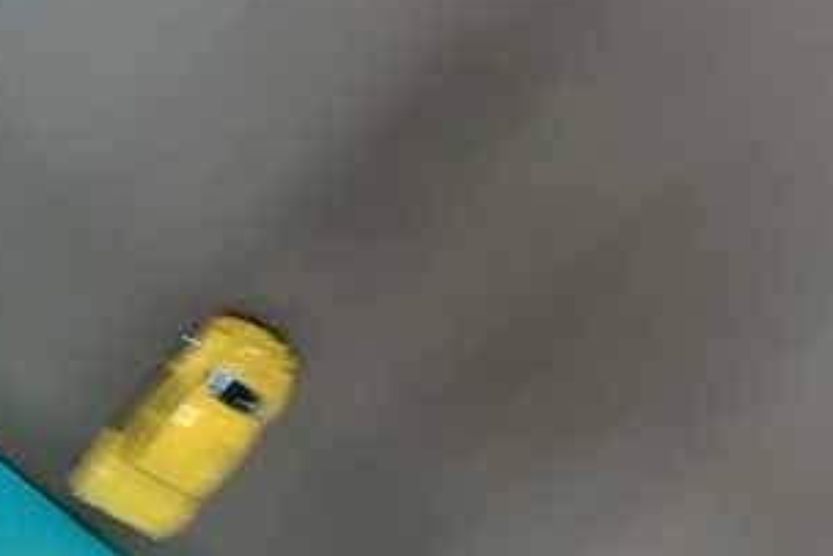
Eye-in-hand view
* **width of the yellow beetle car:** 43 mm
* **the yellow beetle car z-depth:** 379 mm
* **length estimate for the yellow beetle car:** 85 mm
